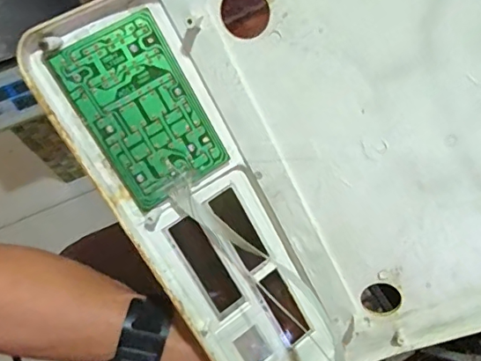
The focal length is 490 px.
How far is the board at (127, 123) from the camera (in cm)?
32.1
